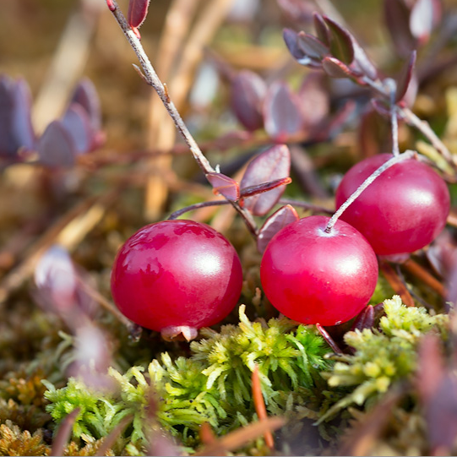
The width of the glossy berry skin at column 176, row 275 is 12 mm.
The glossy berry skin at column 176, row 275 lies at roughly 81 mm from the camera.
